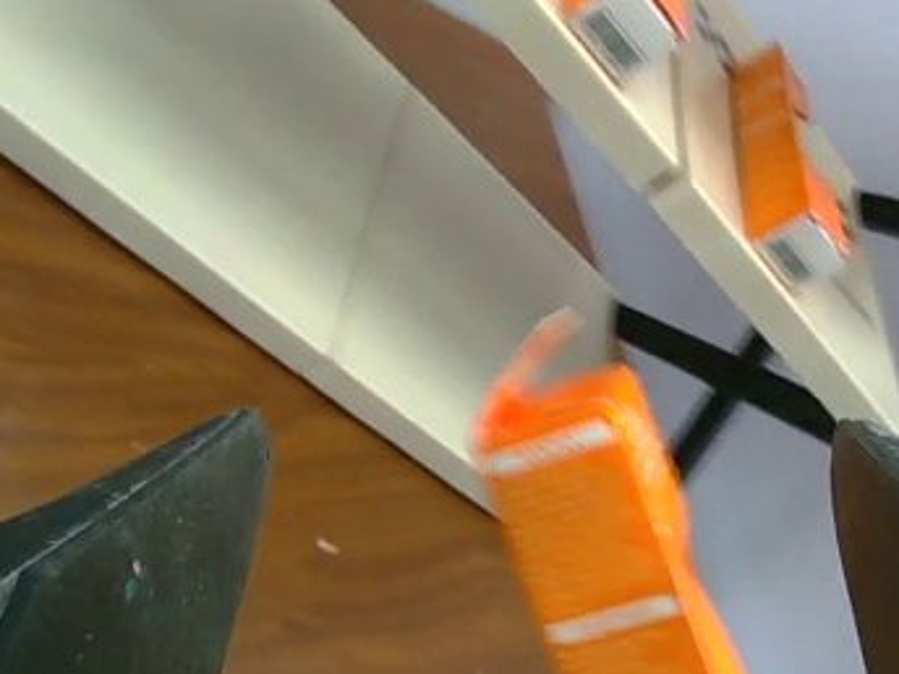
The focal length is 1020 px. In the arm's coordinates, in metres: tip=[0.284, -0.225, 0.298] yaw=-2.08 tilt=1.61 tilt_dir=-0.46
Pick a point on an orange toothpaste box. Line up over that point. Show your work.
Orange toothpaste box: pixel (790, 207)
Where the gripper would land: left of the image
Gap right in the image ≈ 0.193 m
Gap up in the image ≈ 0.252 m
Image right, in the arm's axes = (cos(yaw), sin(yaw)) = (cos(-2.08), sin(-2.08)) = (-0.487, -0.873)
Image up, in the arm's axes = (-sin(yaw), cos(yaw)) = (0.873, -0.487)
Move = gap right * image right + gap up * image up = 0.193 * (-0.487, -0.873) + 0.252 * (0.873, -0.487) = (0.126, -0.291) m
Target = tip + move = (0.284, -0.225) + (0.126, -0.291) = (0.410, -0.516) m
Length of the move = sqrt(0.126^2 + (-0.291)^2) = 0.317 m
Lined up before the move (within 0.02 m)? 0.317 >= 0.02, so no
